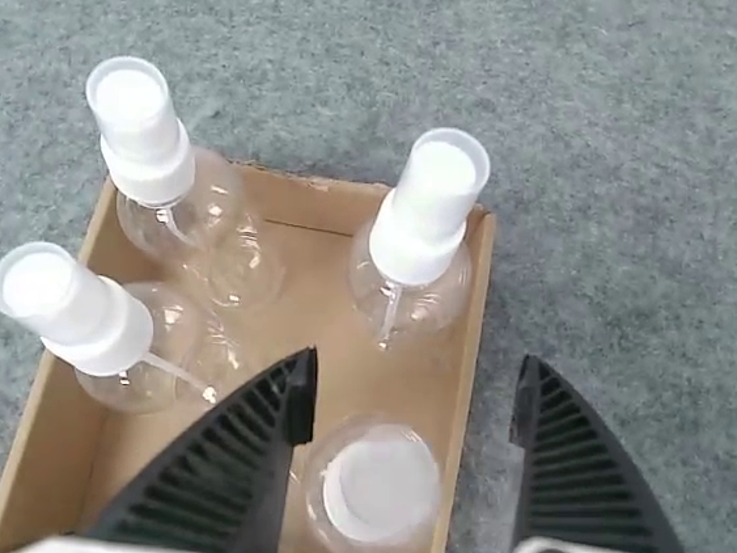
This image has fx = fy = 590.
1. Distance of the cardboard box at <474, 315> from the lens? Give it in mm. Leave out the unit.
221
2. Estimate how far from the lens the point at <254, 8> is. Give it in mm. Leave out the unit.
333
3. How far away from the viewer does the point at <83, 140> sit? Give it in mm. Leave out the unit.
313
